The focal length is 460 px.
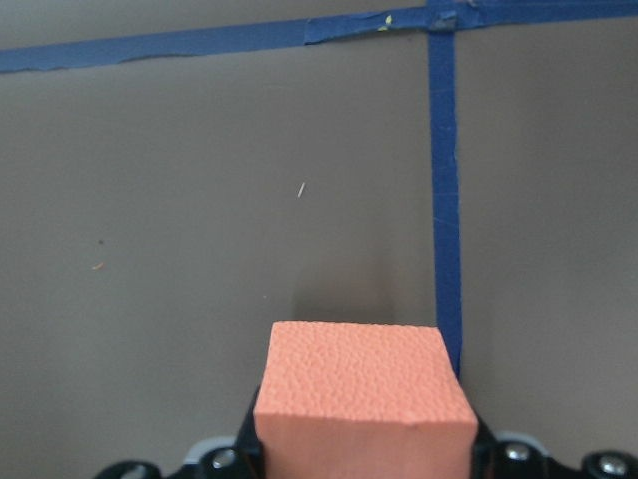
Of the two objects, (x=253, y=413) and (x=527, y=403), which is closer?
(x=253, y=413)

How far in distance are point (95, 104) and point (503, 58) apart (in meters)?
0.155

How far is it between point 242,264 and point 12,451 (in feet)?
0.436

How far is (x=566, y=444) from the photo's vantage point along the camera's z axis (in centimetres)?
18.4

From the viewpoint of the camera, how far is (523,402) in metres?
0.183

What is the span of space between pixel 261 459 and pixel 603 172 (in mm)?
154

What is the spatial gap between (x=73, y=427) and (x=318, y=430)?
0.134 meters

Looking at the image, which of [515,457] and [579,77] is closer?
[515,457]

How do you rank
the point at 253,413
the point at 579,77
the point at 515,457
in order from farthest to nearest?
1. the point at 579,77
2. the point at 253,413
3. the point at 515,457

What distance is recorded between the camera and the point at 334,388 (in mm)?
131

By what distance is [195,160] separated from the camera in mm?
181

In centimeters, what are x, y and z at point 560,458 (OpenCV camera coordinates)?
(9.7, 8.8, 18.4)

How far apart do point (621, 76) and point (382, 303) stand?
0.395ft

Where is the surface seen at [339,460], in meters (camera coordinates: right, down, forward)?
(0.005, 0.058, 0.121)

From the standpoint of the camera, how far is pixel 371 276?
0.181 m

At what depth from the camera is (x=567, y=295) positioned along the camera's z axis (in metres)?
0.177

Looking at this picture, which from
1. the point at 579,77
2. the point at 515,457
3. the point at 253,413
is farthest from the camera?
the point at 579,77

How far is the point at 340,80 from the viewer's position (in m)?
0.174

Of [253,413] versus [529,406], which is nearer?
[253,413]

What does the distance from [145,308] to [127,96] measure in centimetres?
8.4

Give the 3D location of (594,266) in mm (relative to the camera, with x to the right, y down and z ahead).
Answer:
(104, 10, 175)

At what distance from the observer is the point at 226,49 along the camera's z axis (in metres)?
0.175

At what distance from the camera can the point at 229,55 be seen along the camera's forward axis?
0.576 ft
